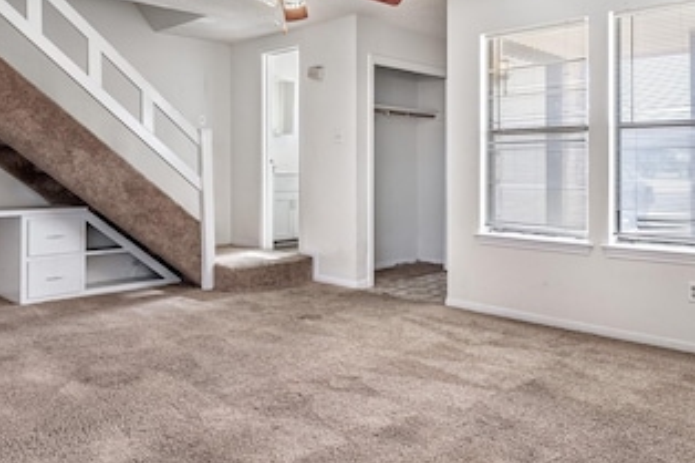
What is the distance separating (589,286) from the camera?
4.36 m

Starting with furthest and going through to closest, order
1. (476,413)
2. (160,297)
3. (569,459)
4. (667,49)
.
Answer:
(160,297), (667,49), (476,413), (569,459)

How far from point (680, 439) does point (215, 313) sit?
3.42 meters

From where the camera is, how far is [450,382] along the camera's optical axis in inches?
136

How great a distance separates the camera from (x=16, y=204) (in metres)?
5.90

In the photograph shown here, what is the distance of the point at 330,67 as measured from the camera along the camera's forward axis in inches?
245

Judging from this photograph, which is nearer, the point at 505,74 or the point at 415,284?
the point at 505,74

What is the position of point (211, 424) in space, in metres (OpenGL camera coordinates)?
(-0.55, -0.80, -3.04)

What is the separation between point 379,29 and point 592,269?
3.13m

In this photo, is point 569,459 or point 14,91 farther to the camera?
point 14,91

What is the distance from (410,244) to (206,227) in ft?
8.80

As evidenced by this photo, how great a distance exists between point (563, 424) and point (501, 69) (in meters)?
2.92

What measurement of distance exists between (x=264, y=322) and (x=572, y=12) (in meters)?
3.05

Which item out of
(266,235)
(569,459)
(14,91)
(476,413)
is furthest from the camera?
(266,235)

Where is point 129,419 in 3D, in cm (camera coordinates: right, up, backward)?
(-91, -79, -313)

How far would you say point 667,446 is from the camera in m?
2.59

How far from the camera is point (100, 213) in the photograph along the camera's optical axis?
5527 mm

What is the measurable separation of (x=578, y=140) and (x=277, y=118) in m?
4.05

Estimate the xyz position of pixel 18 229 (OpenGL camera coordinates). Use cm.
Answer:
(-251, 5, -560)

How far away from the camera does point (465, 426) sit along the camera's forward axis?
2878 millimetres

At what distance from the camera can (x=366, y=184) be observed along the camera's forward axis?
6112 mm

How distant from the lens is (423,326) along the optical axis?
15.3 feet
